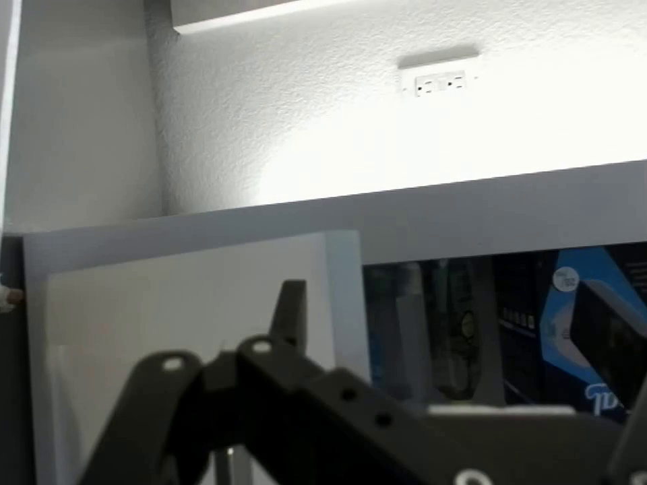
From the camera's viewpoint, is the outlet at (441, 81) closer in than pixel (119, 457)? (Y/N)
=> N
Quick sanity check: pixel (644, 219) more than 80 cm out from the camera? (Y/N)
=> N
Pixel (635, 369) is how far from the camera (cm)?
=> 12.3 cm
